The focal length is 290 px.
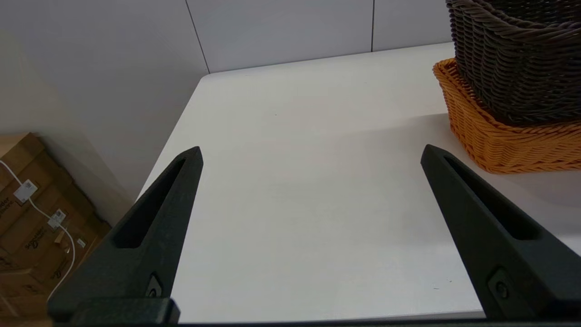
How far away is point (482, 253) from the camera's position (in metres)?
0.084

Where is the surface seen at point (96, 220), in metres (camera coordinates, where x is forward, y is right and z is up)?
(1.114, -0.764, -0.202)

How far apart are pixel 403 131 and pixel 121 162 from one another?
2.837 feet

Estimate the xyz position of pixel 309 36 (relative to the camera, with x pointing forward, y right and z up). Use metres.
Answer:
(0.684, 0.034, 0.308)

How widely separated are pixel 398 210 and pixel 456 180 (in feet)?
0.858

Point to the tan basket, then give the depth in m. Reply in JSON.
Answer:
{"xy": [499, 141], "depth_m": 0.312}

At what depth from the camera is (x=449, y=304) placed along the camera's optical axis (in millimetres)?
260

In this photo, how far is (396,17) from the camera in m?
0.666

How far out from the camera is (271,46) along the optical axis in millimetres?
698

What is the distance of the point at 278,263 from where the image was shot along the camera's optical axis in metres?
0.311

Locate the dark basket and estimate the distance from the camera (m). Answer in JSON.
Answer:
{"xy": [518, 59], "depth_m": 0.272}

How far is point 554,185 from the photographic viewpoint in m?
0.345

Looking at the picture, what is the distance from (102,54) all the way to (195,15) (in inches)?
10.07

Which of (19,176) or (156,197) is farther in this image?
(19,176)

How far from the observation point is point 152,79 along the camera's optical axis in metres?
0.743

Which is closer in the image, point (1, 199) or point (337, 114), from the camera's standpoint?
point (337, 114)

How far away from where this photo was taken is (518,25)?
0.265 m

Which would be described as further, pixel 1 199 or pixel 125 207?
pixel 125 207

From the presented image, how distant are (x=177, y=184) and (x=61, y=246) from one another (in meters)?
1.152
